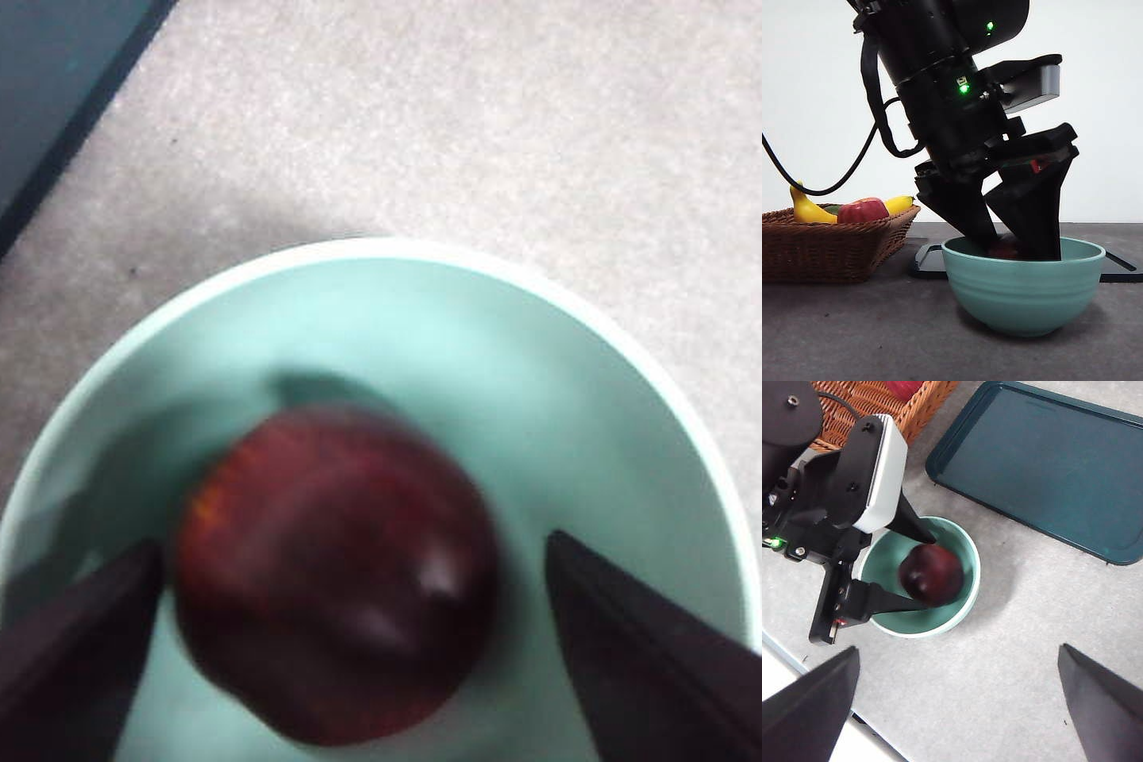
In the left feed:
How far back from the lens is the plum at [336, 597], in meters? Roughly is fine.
~0.11 m
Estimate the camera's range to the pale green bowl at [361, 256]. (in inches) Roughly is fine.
~5 in
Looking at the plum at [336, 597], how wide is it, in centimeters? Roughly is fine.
~5 cm
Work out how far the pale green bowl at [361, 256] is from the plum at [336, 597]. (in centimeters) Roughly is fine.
~6 cm
